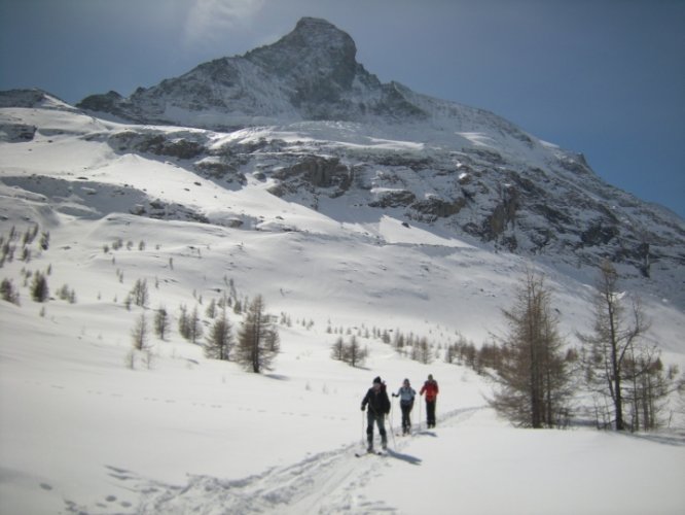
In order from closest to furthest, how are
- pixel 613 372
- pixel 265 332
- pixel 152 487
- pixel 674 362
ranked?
pixel 152 487
pixel 613 372
pixel 265 332
pixel 674 362

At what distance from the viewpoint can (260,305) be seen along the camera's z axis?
101 feet

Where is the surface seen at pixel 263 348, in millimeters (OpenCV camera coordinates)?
(-5479, 6339, 28875)

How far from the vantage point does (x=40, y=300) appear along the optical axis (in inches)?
1436

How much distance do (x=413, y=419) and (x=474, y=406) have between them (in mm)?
6664

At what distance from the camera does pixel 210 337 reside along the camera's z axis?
1318 inches

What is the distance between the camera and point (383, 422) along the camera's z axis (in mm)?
10273

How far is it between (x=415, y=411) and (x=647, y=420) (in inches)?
541

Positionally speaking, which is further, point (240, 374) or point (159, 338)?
point (159, 338)

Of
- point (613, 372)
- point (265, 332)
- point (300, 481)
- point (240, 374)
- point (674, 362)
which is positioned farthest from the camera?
point (674, 362)

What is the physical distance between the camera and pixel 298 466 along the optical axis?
824 centimetres

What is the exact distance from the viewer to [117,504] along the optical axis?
221 inches

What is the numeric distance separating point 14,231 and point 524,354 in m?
93.8

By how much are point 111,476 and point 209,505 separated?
4.95 feet

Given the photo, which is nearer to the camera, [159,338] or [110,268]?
[159,338]

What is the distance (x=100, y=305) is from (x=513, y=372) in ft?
125

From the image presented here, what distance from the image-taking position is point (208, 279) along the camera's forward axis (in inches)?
2881

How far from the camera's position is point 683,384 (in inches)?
920

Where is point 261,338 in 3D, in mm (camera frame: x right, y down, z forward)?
(-5802, 5802, 29797)

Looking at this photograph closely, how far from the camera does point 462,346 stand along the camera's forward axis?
2255 inches

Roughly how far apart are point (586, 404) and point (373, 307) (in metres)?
50.5

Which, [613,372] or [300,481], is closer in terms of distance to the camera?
[300,481]

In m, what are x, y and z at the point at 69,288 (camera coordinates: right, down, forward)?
(-32.21, 3.70, 48.91)
